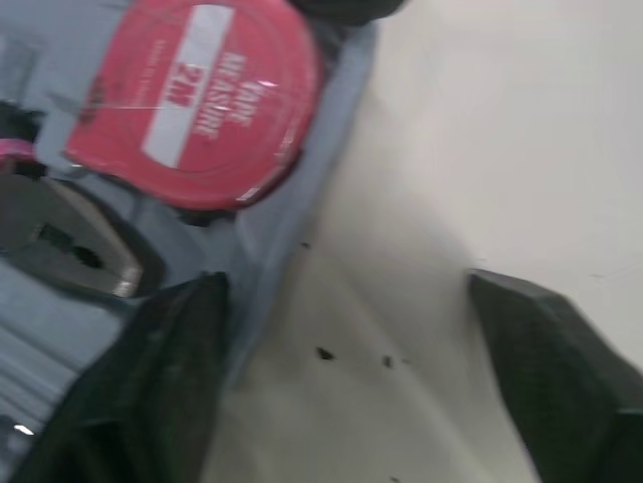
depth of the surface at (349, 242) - 10cm
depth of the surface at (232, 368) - 10cm
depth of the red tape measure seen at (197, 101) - 9cm
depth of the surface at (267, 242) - 9cm
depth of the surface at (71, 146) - 10cm
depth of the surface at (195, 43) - 9cm
